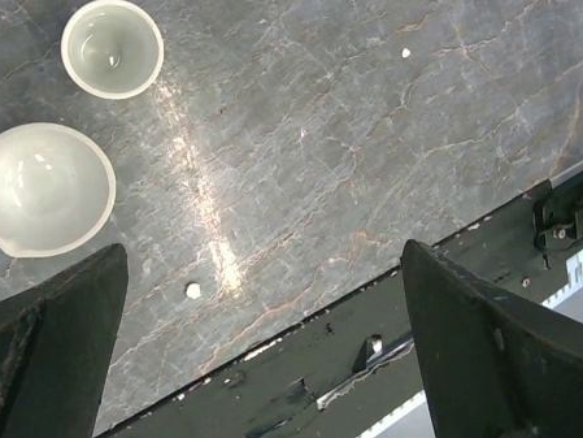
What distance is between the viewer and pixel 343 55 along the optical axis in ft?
1.077

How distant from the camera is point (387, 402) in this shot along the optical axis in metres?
0.416

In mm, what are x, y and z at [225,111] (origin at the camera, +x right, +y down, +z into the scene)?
(-39, -64, 297)

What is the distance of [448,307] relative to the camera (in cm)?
11.3

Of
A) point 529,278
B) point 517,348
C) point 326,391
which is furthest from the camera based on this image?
point 529,278

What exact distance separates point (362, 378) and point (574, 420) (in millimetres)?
342

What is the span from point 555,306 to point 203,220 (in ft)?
1.233

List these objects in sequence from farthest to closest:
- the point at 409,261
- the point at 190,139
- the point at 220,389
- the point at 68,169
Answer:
the point at 220,389
the point at 190,139
the point at 68,169
the point at 409,261

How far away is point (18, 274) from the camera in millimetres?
261

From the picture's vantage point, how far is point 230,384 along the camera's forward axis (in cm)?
34.1

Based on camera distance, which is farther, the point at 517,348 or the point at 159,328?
the point at 159,328

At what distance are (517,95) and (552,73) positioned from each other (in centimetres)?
4.7

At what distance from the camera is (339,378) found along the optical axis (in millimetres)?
386

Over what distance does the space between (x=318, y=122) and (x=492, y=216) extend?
19.2 cm

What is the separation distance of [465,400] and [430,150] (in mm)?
301

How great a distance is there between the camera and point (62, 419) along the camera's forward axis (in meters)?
0.104

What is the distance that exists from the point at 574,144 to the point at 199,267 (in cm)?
36.5

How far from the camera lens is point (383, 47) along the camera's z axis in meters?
0.342

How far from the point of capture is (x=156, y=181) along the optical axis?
0.938ft

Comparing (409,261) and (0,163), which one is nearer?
(409,261)

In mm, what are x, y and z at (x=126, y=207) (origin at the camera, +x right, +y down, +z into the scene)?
(-92, -7, 281)

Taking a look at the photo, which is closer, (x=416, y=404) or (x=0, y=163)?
(x=0, y=163)

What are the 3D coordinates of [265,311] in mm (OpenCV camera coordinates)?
(-18, 61, 343)
